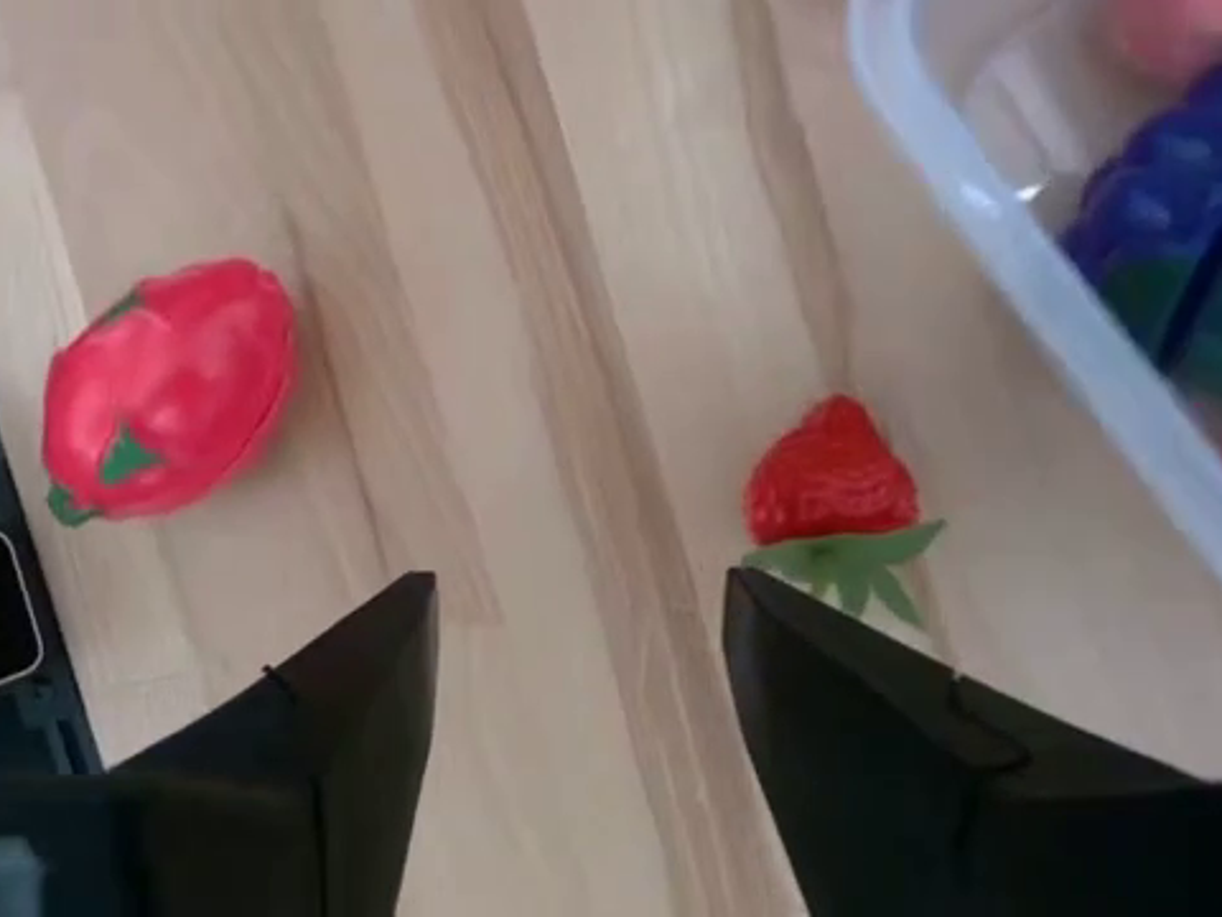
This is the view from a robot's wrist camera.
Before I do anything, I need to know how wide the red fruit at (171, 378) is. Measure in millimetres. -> The red fruit at (171, 378): about 52 millimetres.
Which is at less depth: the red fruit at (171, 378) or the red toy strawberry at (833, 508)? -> I'd say the red toy strawberry.
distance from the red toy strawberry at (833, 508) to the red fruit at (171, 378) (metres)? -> About 0.133 metres.
